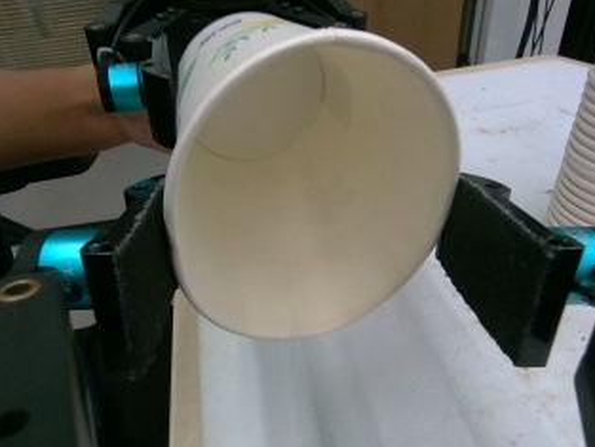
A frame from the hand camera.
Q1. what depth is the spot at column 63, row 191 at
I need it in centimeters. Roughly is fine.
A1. 160 cm.

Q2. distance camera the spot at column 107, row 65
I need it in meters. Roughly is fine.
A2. 0.14 m.

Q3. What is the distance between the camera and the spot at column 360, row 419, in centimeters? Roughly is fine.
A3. 18 cm.

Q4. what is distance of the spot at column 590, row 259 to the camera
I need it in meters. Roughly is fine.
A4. 0.08 m.

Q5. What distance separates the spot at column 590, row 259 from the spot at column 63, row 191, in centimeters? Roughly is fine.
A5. 181 cm.

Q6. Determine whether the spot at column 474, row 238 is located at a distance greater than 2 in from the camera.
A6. Yes.

